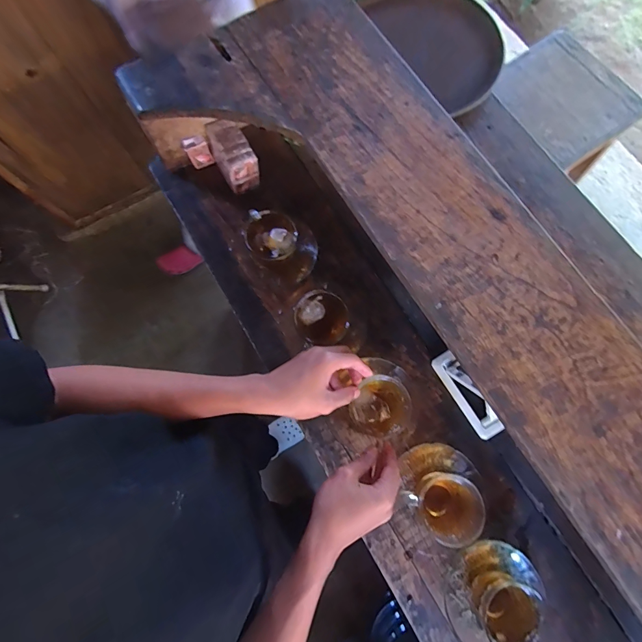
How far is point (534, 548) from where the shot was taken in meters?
0.522

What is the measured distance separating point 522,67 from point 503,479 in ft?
3.124

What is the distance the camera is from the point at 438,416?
1.830 ft

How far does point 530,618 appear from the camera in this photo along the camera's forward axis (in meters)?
0.447

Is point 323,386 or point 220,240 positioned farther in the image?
point 220,240

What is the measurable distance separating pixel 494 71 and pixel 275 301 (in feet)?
2.115

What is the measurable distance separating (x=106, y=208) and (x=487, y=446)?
5.417 feet

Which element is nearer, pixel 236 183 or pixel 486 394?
pixel 486 394

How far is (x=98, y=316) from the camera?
147.3 cm

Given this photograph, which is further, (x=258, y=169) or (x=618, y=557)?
(x=258, y=169)

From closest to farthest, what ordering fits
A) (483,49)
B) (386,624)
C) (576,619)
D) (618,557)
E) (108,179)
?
(618,557) < (576,619) < (483,49) < (386,624) < (108,179)

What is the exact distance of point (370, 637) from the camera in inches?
42.68

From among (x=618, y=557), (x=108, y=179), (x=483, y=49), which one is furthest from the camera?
(x=108, y=179)

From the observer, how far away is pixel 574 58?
89.8 centimetres

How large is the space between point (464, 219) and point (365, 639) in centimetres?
127.9

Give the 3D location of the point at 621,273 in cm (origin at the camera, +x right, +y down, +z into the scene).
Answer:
(51.1, -8.1, 61.6)

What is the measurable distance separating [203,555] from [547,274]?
1.594 feet

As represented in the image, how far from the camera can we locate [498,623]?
1.524 feet

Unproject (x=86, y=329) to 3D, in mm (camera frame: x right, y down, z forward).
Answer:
(-940, 33, 1454)

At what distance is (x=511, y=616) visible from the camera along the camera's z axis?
0.462 meters

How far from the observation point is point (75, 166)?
4.360 feet

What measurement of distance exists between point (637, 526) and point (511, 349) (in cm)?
21.8

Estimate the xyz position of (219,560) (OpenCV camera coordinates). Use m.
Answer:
(-0.087, 0.206, 0.312)
